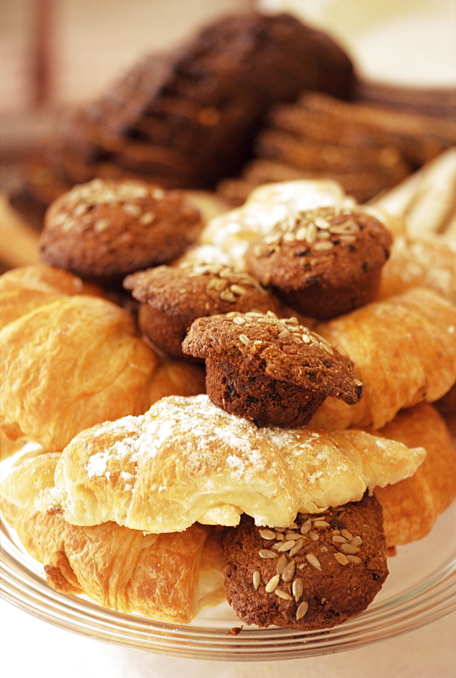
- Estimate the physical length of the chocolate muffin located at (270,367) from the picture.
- About 68 mm.
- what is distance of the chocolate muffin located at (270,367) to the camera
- About 345 mm.
